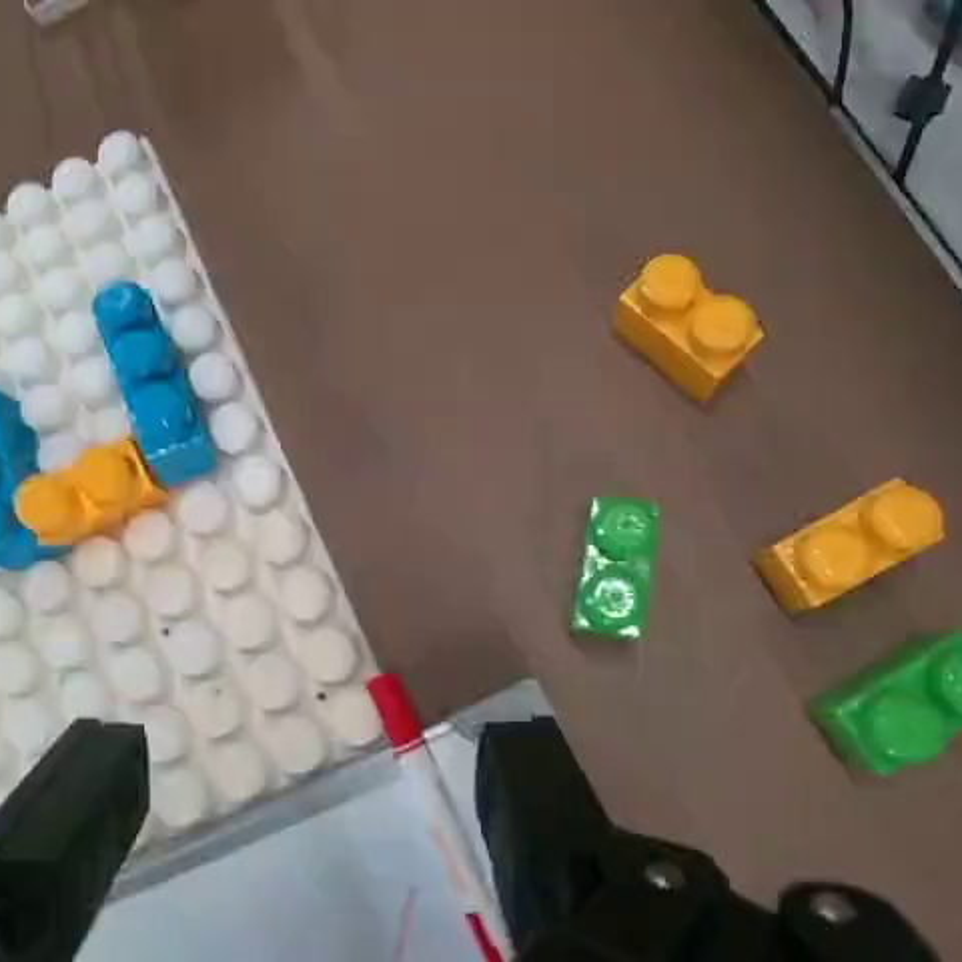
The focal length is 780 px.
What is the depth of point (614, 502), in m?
0.343
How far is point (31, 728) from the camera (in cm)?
38.8
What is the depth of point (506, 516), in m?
0.402
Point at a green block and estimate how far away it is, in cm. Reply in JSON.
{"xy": [888, 720], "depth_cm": 30.4}
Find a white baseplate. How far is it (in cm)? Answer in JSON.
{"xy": [197, 622], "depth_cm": 38.3}
